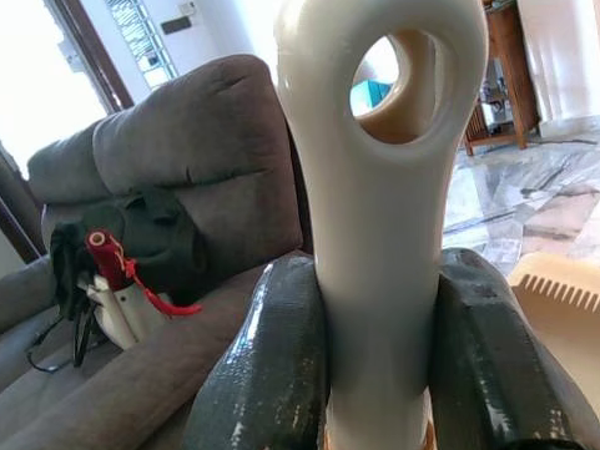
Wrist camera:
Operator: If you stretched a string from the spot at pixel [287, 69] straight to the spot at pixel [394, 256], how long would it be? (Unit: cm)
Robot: The estimated distance from the spot at pixel [394, 256] to the spot at pixel [287, 69] is 2.9 centimeters.
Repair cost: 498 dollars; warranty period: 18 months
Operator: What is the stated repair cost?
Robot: The stated repair cost is 498 dollars.
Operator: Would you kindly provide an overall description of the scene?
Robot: The photograph shows an indoor room with a patterned, polished floor and a dark grey sofa on which a dark fabric item and a red object with a red strap rest. In the foreground, two dark gripper fingers hold a pale handle with a hole at its end. A pale item with a row of teeth lies to the right, and wooden furniture stands in the background.
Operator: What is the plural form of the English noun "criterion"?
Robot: The plural form of "criterion" is "criteria".
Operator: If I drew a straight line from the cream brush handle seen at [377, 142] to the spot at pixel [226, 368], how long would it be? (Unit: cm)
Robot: Going straight from the cream brush handle seen at [377, 142] to the spot at pixel [226, 368] covers 3.6 centimeters.
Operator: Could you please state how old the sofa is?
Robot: The age of the sofa cannot be determined from this photograph.
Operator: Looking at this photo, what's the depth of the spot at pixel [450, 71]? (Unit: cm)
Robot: The range from the camera to the spot at pixel [450, 71] is 6.7 centimeters.
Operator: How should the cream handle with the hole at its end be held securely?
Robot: It should be gripped firmly on both sides of its shaft, with enough pressure to prevent slipping but not so much as to damage it.
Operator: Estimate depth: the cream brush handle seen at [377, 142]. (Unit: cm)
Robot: The cream brush handle seen at [377, 142] appears at a camera distance of 6.6 centimeters.
